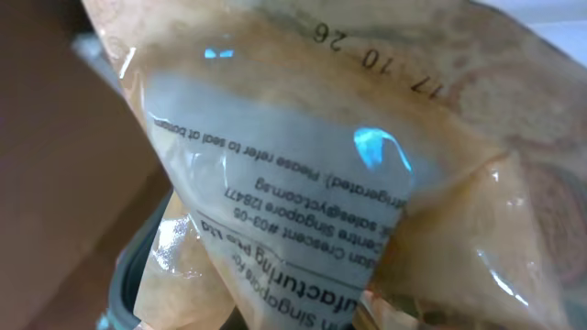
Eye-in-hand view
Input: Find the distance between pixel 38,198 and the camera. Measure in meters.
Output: 0.75
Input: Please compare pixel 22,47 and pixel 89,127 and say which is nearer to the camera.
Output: pixel 22,47
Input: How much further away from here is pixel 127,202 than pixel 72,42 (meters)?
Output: 0.19
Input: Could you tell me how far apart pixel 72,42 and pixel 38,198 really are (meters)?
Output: 0.40
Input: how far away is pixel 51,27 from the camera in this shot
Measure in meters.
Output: 0.70
